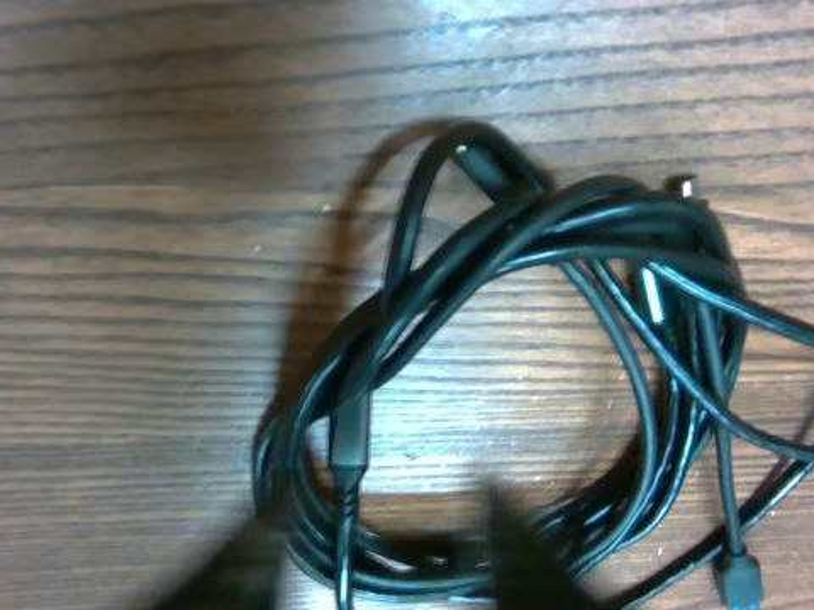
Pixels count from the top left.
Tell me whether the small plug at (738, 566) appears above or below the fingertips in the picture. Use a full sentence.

The small plug at (738, 566) appears below the fingertips in the picture.

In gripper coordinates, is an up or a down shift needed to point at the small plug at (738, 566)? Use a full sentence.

In the gripper's frame, the vertical direction toward the small plug at (738, 566) is down.

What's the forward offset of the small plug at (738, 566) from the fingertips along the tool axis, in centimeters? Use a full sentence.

The gripper's remaining advance to be level with the small plug at (738, 566) is 7.1cm.

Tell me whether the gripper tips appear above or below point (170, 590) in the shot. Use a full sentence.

In the shot, the gripper tips are above point (170, 590).

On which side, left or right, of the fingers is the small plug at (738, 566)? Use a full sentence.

To reach the small plug at (738, 566), the hand has to go right.

